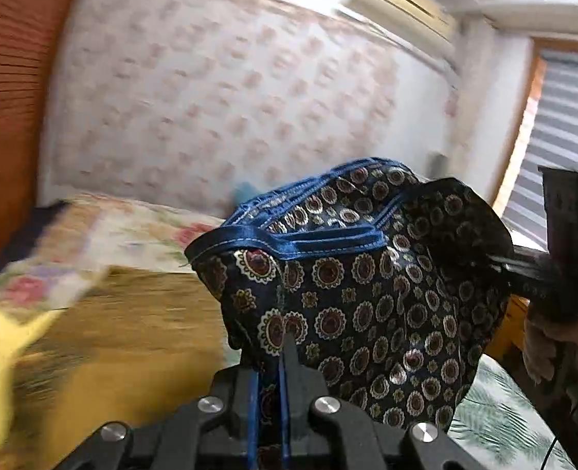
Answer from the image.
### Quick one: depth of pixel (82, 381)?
Seen from the camera, pixel (82, 381) lies at a depth of 0.16 metres.

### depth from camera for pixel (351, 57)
The camera is separated from pixel (351, 57) by 1.86 metres.

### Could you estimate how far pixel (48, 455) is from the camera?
Pixel (48, 455) has a depth from the camera of 0.11 metres.

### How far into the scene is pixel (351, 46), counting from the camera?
The distance between the lens and pixel (351, 46) is 1.82 metres.

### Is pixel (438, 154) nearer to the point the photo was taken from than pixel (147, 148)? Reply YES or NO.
NO

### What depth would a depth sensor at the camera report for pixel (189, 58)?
Measured from the camera, pixel (189, 58) is 1.62 metres away.

